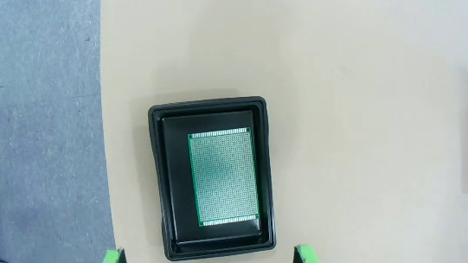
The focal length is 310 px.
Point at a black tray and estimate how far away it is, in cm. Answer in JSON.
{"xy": [180, 122], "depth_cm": 38.3}
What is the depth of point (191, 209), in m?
0.394
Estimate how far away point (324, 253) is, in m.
0.417
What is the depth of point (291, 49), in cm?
39.2
